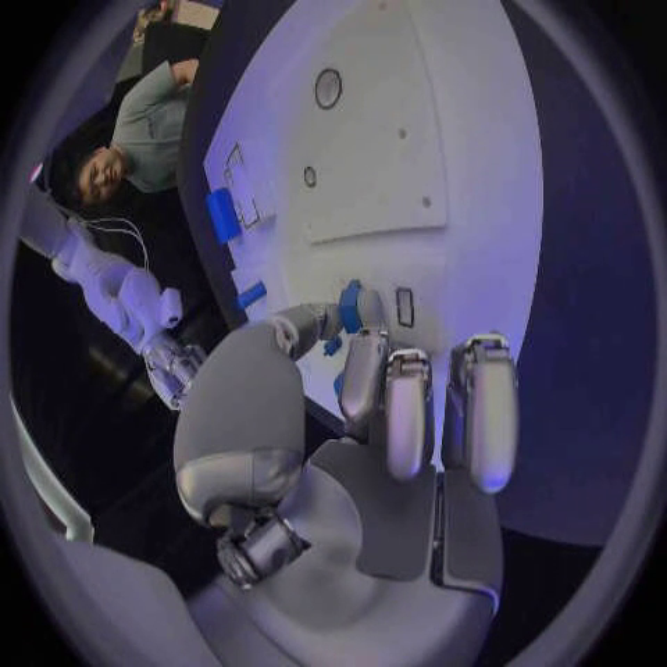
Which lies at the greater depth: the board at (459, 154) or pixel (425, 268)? Pixel (425, 268).
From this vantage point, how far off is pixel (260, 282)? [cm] Approximately 22.8 centimetres.
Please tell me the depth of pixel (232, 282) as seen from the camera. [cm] Approximately 35.6 centimetres.
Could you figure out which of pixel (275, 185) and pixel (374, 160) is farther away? Pixel (275, 185).
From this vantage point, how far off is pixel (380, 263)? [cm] Approximately 12.3 centimetres.
